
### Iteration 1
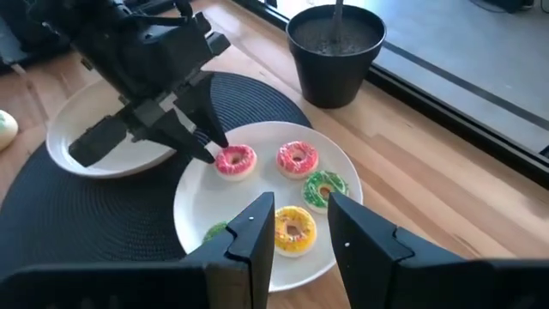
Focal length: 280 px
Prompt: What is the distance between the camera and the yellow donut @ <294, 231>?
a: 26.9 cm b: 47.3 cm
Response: a

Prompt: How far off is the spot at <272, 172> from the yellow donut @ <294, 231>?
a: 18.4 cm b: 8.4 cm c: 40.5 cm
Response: b


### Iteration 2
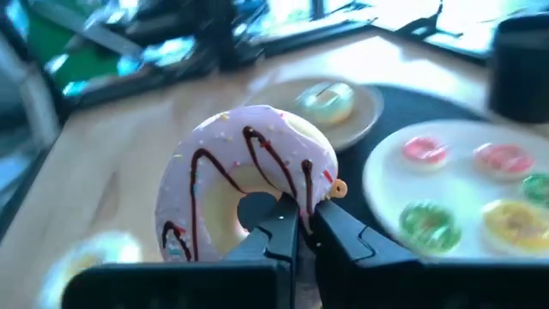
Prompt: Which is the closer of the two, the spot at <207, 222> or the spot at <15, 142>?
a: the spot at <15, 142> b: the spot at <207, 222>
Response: b

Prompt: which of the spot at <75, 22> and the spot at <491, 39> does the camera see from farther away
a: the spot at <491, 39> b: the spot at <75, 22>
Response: b

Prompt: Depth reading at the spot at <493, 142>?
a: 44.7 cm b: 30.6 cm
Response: b

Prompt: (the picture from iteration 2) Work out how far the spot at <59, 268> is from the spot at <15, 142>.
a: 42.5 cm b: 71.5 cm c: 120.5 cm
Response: a

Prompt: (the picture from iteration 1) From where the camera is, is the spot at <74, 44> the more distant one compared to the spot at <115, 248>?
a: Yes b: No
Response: b

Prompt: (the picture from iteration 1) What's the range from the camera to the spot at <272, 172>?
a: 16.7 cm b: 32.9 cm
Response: b

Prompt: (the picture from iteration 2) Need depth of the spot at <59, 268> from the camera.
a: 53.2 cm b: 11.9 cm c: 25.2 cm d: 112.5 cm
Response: c

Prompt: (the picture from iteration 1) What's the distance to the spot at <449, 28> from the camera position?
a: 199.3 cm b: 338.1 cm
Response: a

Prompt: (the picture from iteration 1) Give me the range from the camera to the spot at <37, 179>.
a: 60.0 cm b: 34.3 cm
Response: b

